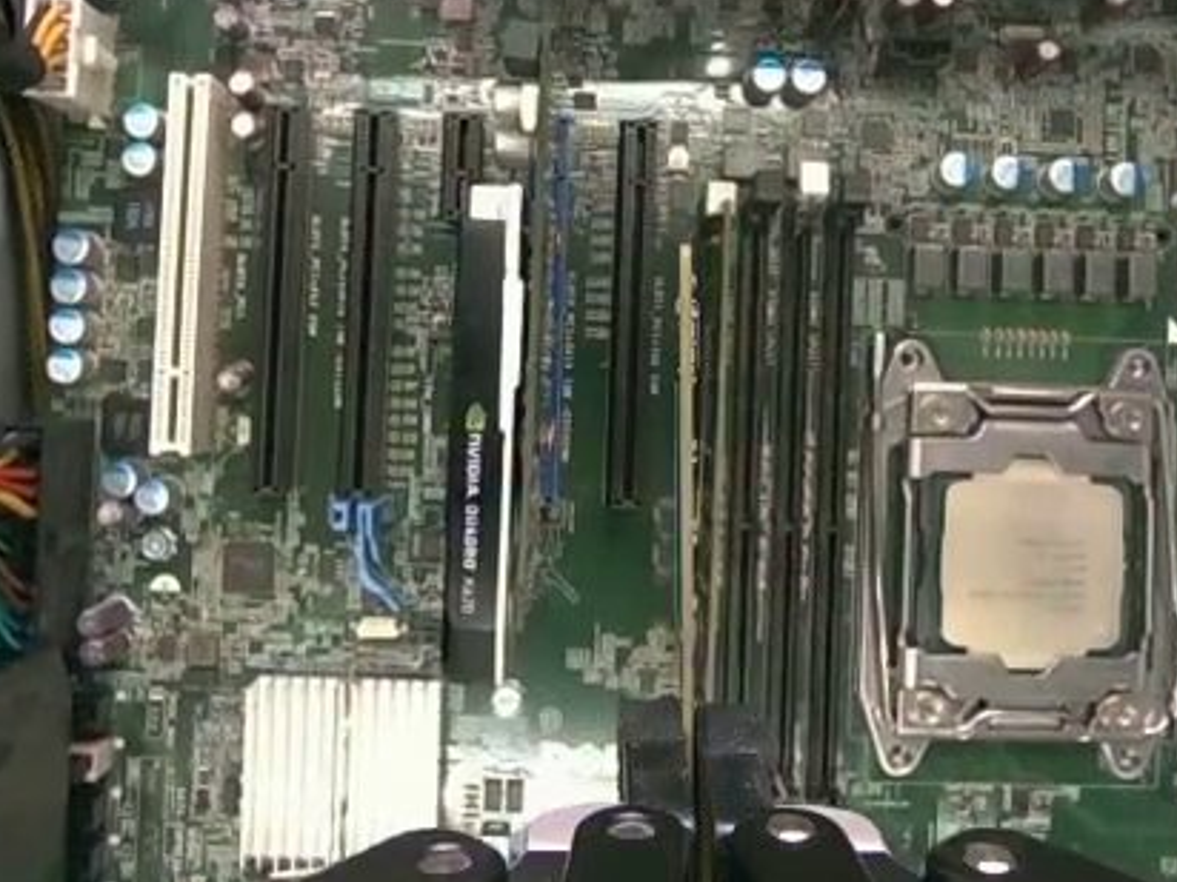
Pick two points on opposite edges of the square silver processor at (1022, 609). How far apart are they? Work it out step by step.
Real size ≈ 8.3 cm
Edges: (1022, 386), (1022, 740)
Apparent size = 740 − 386 = 354 px
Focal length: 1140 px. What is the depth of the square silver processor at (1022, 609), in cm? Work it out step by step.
Depth = focal length × real size / apparent size = 1140 × 8.3 / 354 = 26.7 cm
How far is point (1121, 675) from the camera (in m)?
0.26
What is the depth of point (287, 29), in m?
0.27
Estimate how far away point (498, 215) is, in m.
0.20
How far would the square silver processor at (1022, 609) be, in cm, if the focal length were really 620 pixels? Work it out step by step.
Depth = focal length × real size / apparent size = 620 × 8.3 / 354 = 14.5 cm
